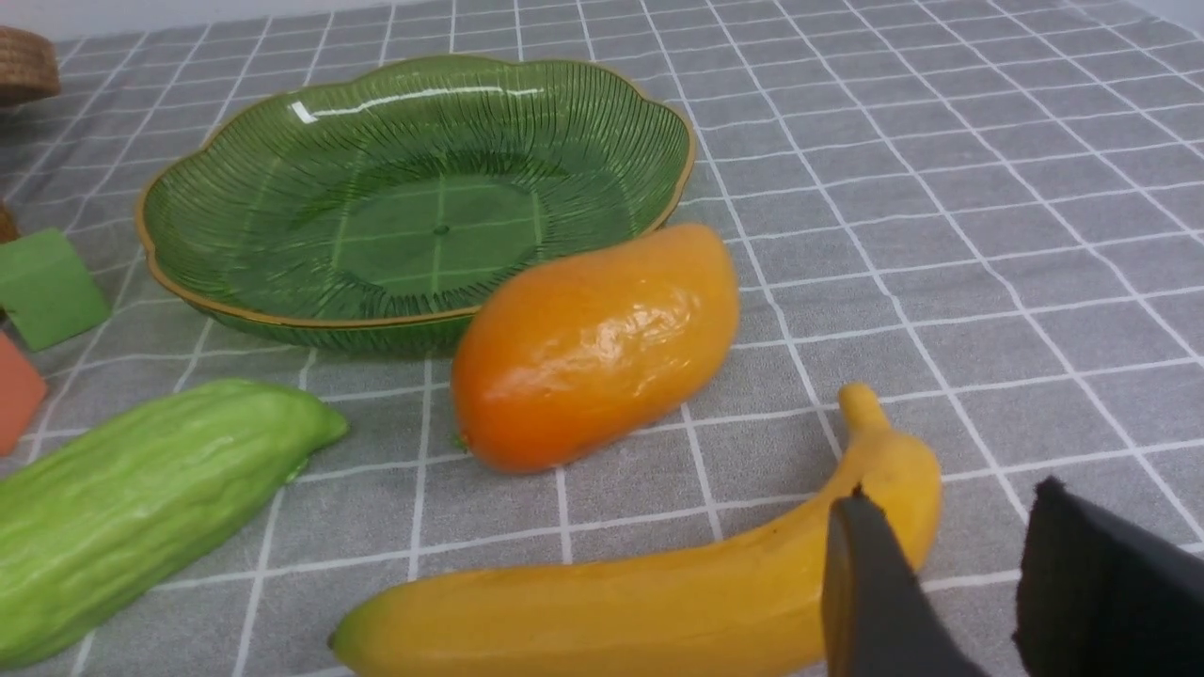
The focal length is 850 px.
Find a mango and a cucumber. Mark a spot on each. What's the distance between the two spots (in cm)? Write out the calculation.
Mango: pixel (597, 343), depth: about 26.8 cm
Cucumber: pixel (141, 508), depth: about 24.5 cm
Gap in the image plane: about 13.8 cm
Depth gap = 26.8 - 24.5 = 2.3 cm
Total distance = sqrt(gap in the image plane^2 + depth gap^2) = sqrt(13.8^2 + 2.3^2) = 14.0 cm
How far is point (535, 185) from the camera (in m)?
0.444
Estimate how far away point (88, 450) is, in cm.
25.5
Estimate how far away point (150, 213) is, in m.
0.361
